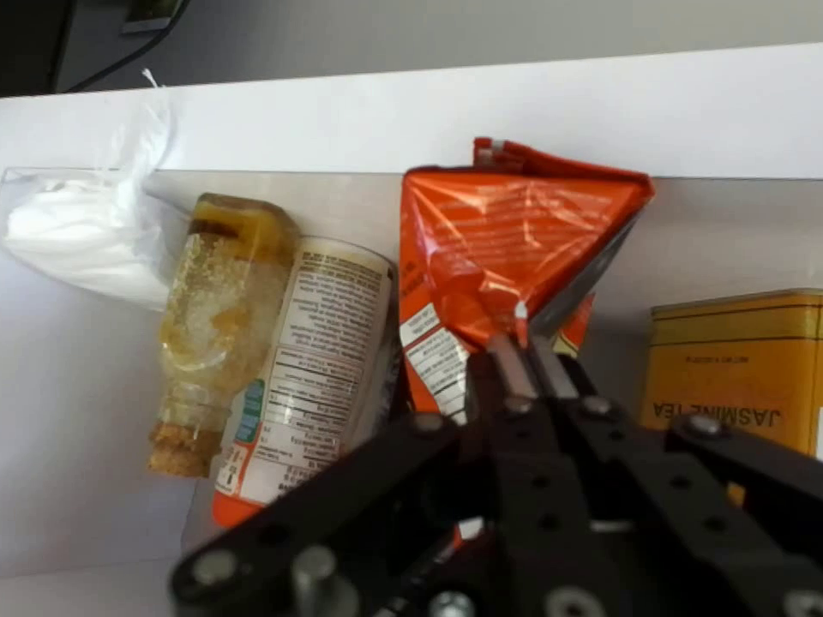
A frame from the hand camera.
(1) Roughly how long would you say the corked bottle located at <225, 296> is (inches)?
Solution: 4.8in
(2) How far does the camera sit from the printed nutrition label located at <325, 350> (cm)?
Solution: 29.8cm
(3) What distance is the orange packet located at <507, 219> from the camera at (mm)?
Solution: 162mm
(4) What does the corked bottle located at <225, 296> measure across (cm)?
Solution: 4.7cm
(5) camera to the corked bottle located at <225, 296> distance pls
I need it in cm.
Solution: 27.2cm
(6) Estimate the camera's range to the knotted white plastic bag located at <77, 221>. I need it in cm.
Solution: 27.9cm
